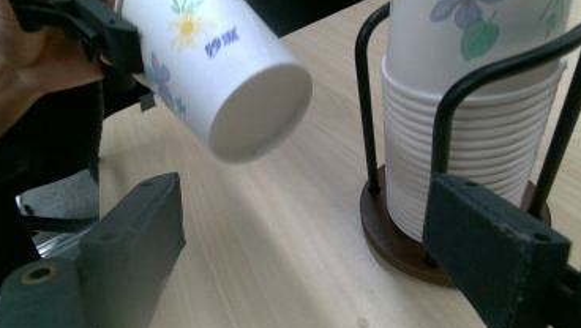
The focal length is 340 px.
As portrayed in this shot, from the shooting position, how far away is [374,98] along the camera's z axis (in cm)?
34.5

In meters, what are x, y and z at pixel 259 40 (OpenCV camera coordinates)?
(-0.012, -0.048, 0.132)

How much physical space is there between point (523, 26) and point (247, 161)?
0.381 feet

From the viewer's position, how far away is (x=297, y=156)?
0.308m

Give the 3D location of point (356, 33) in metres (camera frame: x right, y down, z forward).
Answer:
(0.087, -0.174, 0.465)

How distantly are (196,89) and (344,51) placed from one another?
341 mm

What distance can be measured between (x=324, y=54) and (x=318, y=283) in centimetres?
31.4

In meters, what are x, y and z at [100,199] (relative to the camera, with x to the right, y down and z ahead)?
(-0.190, 0.035, 0.331)

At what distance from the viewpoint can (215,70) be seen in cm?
12.7

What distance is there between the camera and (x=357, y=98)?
1.157 feet

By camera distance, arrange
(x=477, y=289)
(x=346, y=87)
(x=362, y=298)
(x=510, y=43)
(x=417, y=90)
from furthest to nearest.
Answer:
(x=346, y=87) > (x=362, y=298) > (x=417, y=90) > (x=510, y=43) > (x=477, y=289)

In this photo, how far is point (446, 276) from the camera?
188 mm

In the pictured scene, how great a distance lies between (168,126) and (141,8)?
0.912ft

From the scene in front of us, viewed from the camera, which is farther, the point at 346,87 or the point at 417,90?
the point at 346,87

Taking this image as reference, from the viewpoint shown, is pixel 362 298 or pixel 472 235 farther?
pixel 362 298

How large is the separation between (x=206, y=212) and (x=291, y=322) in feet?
0.401

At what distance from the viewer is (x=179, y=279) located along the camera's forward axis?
0.239m

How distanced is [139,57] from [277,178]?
0.165 meters

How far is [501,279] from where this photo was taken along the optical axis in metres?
0.072

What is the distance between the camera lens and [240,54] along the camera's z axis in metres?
0.127

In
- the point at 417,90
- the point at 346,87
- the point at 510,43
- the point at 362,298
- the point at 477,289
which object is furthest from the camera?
the point at 346,87

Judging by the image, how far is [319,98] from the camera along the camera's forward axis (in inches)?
14.52
